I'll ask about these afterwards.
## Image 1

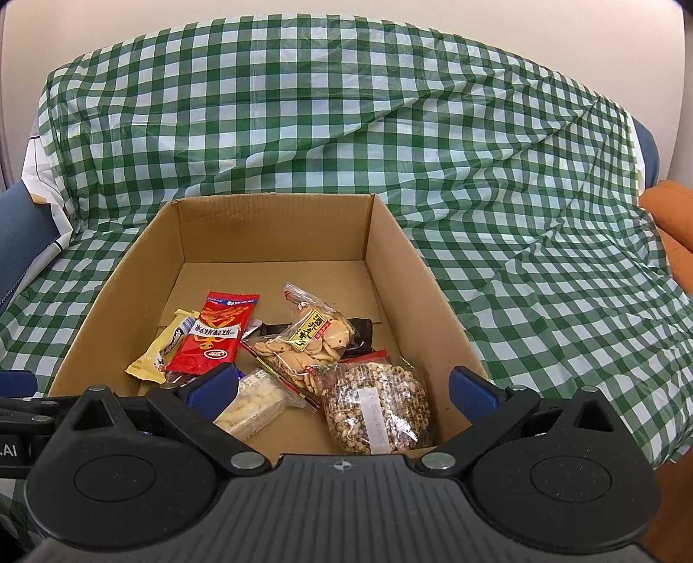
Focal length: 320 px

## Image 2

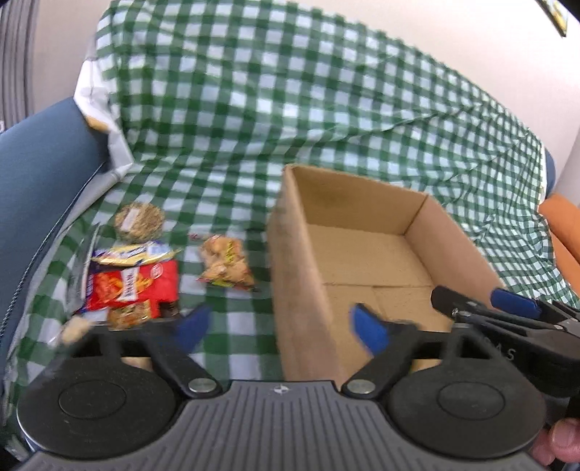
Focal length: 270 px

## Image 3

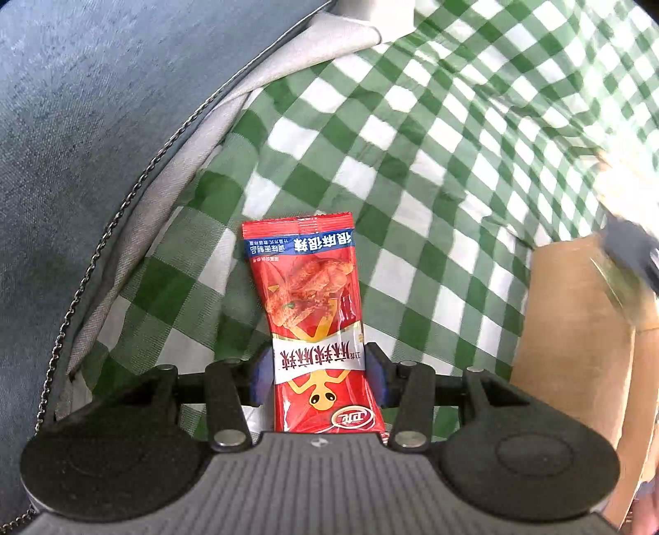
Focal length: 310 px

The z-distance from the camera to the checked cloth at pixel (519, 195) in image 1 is 67.0 centimetres.
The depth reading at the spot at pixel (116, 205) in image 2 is 40.5 centimetres.
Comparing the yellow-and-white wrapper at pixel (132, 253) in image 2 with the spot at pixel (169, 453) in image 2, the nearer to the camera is the spot at pixel (169, 453) in image 2.
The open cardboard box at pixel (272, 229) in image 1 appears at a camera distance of 42.5 centimetres.
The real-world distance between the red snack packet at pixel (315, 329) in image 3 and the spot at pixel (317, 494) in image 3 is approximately 10.6 centimetres.
